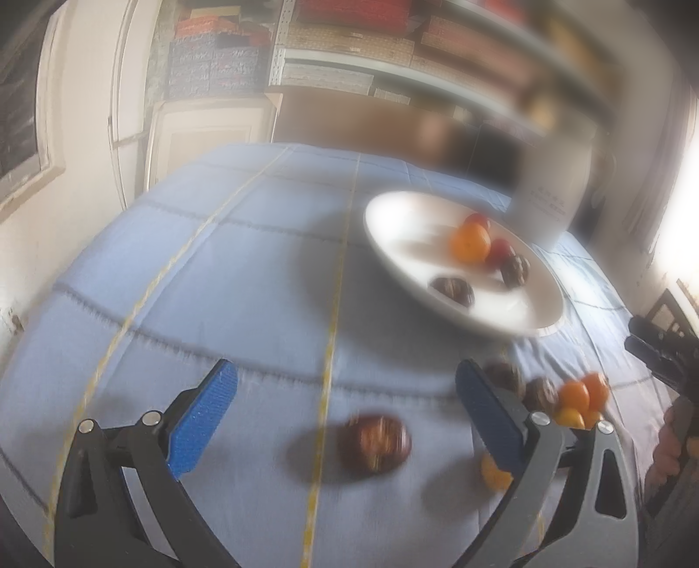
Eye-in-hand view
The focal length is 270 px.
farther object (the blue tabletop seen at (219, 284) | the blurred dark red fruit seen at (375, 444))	blue tabletop
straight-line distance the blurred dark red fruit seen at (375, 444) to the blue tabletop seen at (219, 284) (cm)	17.1
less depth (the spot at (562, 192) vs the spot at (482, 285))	spot at (482, 285)
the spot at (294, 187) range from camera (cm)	37.8
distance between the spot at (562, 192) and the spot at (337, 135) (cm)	93.3
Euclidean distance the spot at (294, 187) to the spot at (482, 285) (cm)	29.3
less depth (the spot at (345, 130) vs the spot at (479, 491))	spot at (479, 491)
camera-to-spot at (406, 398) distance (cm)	16.7
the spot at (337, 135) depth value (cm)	102.5
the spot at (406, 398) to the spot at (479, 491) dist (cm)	8.5
